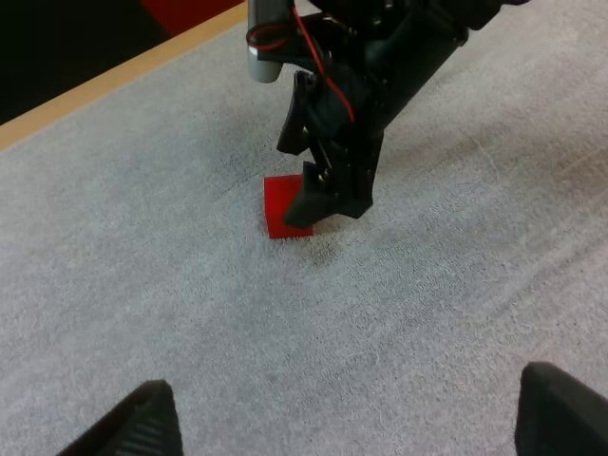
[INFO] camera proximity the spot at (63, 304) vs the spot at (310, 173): spot at (310, 173)
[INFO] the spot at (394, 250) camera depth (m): 0.478
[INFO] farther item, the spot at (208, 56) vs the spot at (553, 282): spot at (208, 56)
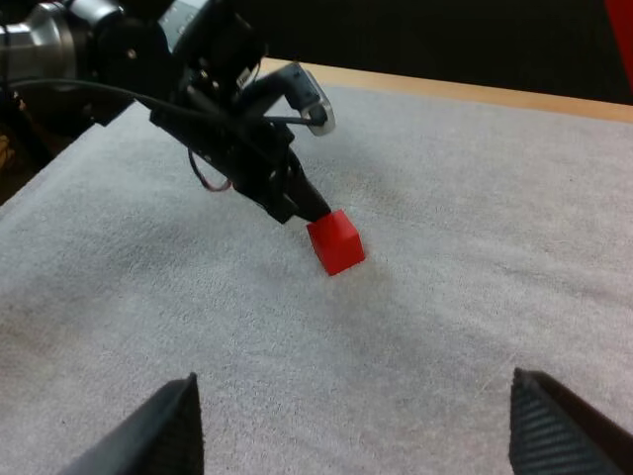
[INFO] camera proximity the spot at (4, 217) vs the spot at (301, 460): spot at (301, 460)
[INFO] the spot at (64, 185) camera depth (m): 0.772
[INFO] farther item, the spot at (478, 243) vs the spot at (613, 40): spot at (613, 40)
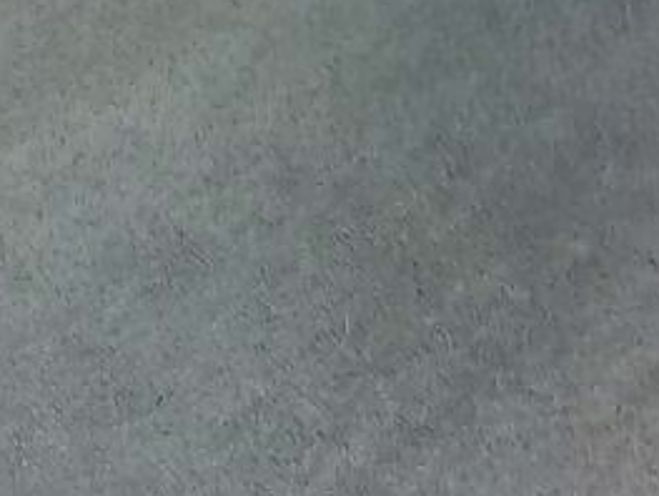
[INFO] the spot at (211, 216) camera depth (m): 0.464
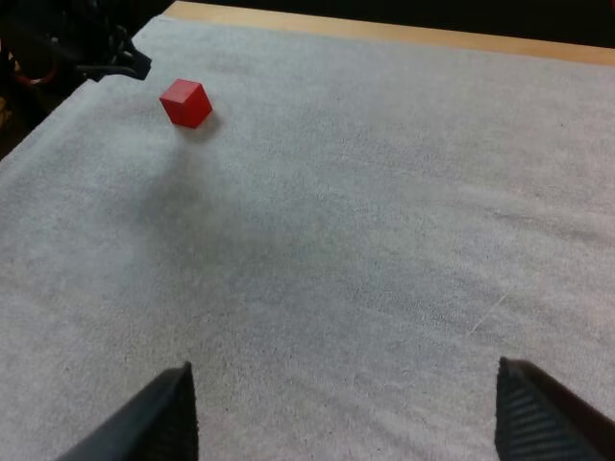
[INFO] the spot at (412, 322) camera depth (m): 0.485
